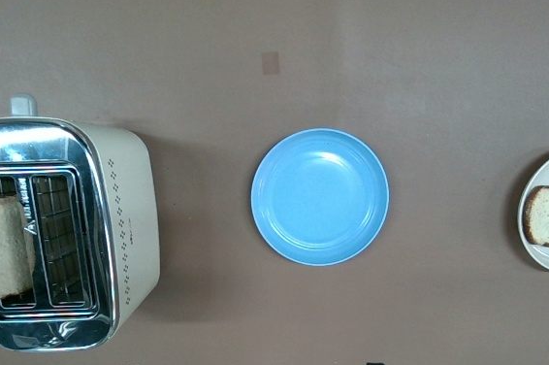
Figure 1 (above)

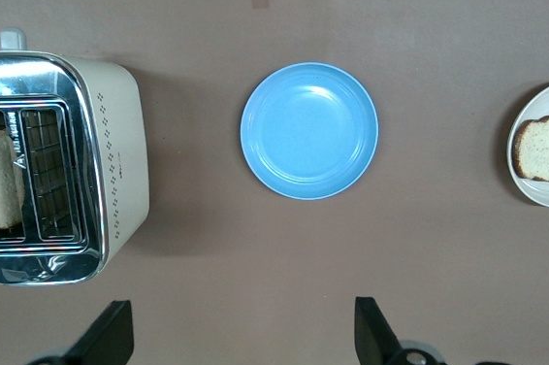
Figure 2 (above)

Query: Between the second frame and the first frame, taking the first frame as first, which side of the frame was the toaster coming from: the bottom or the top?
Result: The bottom
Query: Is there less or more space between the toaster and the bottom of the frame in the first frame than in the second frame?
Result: Less
